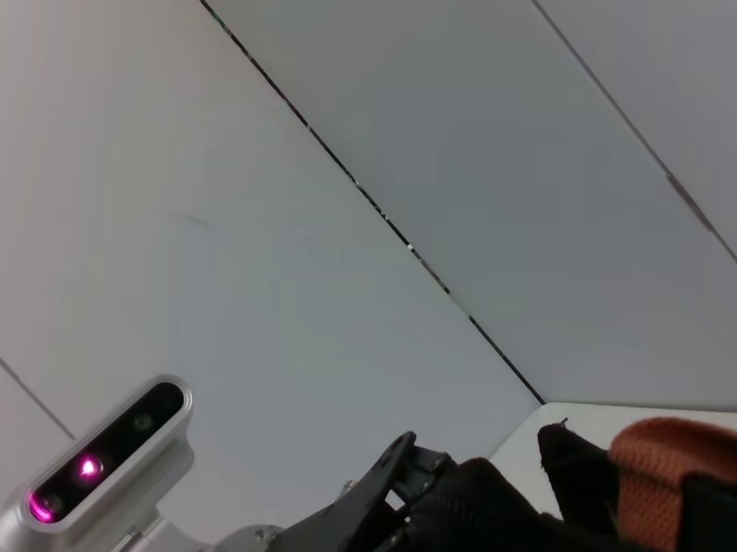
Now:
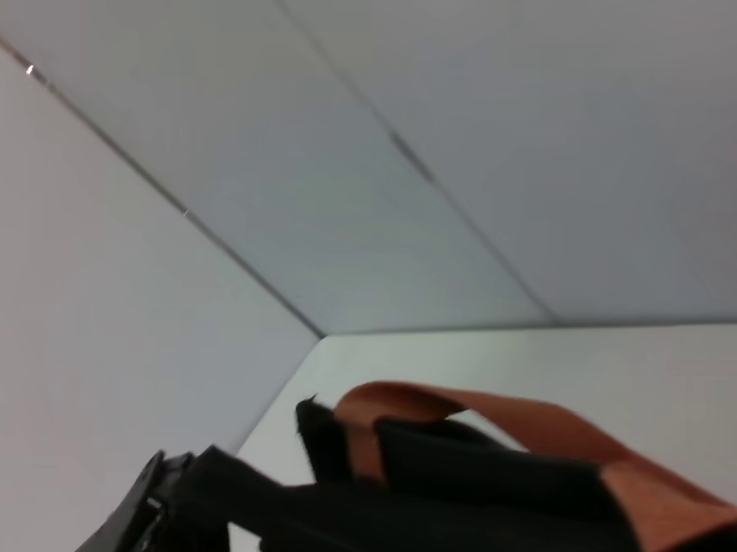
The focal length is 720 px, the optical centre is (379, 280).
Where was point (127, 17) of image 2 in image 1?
[404, 53]
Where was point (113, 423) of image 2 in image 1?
[329, 452]
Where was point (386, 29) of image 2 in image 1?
[690, 46]
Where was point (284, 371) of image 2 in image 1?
[499, 429]
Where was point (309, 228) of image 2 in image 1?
[552, 275]
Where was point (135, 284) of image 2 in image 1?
[366, 318]
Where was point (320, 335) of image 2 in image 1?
[540, 401]
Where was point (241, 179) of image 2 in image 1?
[486, 219]
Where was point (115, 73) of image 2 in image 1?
[381, 111]
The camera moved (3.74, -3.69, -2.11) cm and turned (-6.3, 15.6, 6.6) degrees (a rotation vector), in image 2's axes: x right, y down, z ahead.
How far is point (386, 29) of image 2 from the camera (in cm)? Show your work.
Same point in image 1: (690, 46)
Lens distortion: small
Corrected for the turn = (690, 46) rotated by (6.3, -15.6, -6.6) degrees = (454, -48)
Parallax in y = -48 - 29 = -77 px
Pixels from centre = -48 - 280 = -328 px
Depth = (focal length * move down - pixels from centre * move ahead) / parallax = (720 * (-3.69) - (-328) * (-2.11)) / (-77) = (-2656.8 - 692.08) / (-77) = -3348.88 / (-77) = 43.5 cm
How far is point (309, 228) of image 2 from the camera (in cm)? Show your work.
Same point in image 1: (552, 275)
Lens distortion: small
Corrected for the turn = (552, 275) rotated by (6.3, -15.6, -6.6) degrees = (347, 188)
Parallax in y = 188 - 228 = -40 px
Pixels from centre = 188 - 280 = -92 px
Depth = (focal length * move down - pixels from centre * move ahead) / parallax = (720 * (-3.69) - (-92) * (-2.11)) / (-40) = (-2656.8 - 194.12) / (-40) = -2850.92 / (-40) = 71.3 cm
